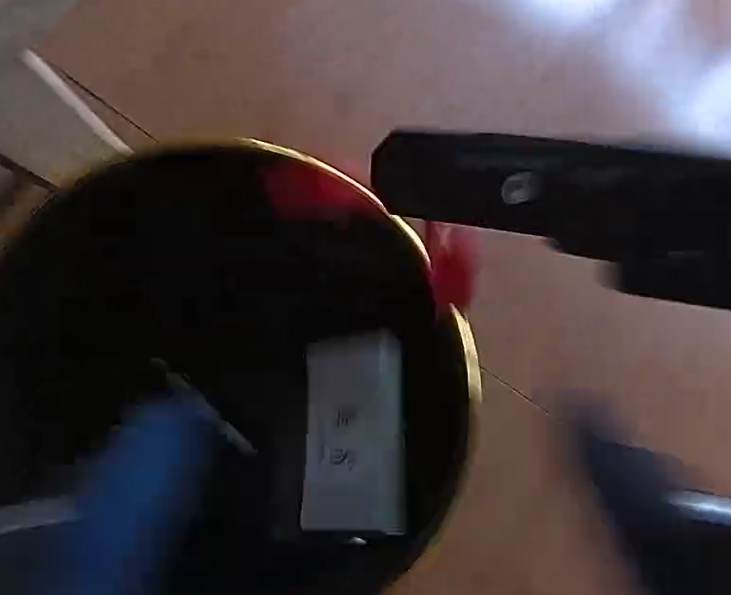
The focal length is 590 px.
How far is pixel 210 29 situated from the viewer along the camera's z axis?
0.67m

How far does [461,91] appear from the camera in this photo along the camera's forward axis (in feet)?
2.38

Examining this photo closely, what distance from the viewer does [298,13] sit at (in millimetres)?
708

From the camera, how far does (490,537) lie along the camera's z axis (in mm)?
547

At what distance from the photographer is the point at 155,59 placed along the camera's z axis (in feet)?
2.12

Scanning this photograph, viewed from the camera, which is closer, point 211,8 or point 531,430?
point 531,430

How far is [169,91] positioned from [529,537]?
2.097 feet

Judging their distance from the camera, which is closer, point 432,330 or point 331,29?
point 432,330

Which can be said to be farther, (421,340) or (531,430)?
(531,430)

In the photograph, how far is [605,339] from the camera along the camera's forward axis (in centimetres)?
62.2

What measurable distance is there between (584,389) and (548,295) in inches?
4.41

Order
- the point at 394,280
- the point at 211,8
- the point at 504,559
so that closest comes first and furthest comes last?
the point at 394,280 → the point at 504,559 → the point at 211,8

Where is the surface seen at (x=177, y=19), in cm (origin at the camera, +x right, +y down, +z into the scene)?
(-24.6, -35.5, 66.7)

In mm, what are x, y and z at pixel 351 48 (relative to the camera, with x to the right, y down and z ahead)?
(-19, -322, 710)

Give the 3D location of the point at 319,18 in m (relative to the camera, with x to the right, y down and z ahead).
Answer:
(-0.061, -0.369, 0.714)

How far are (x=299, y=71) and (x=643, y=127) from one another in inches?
20.14

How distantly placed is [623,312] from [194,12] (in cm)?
65.6

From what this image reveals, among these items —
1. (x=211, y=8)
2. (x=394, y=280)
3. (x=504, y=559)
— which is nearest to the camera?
(x=394, y=280)

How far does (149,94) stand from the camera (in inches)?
24.88

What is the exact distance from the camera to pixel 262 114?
0.66 m

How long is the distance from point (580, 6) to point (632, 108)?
0.20 metres

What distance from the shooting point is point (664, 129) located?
0.79 meters

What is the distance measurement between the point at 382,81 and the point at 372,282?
18.82 inches
